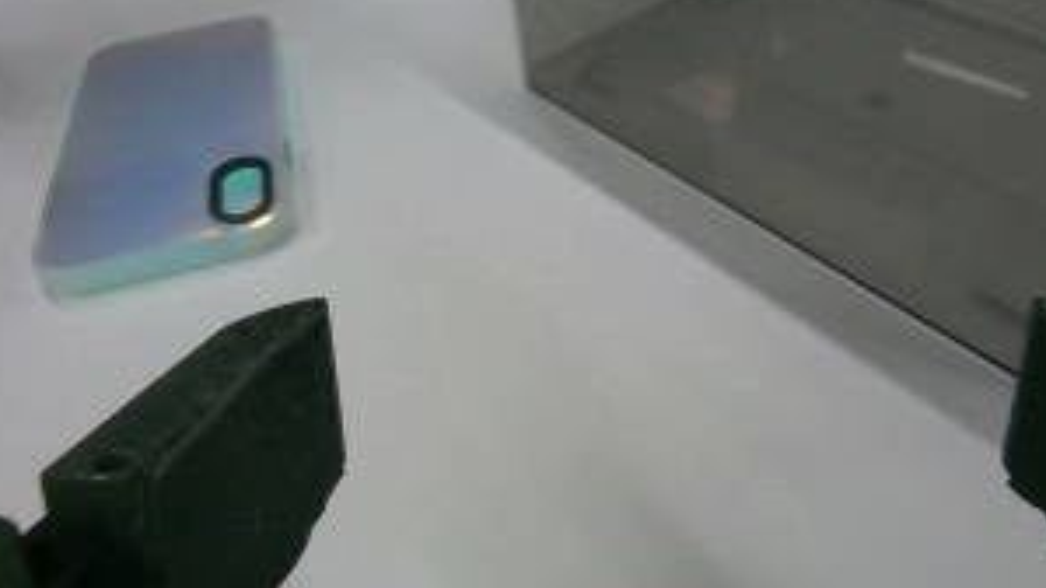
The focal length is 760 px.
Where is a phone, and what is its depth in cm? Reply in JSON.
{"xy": [166, 152], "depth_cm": 25.7}
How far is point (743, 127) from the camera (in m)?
0.212
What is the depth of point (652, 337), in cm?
20.3
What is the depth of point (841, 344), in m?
0.198
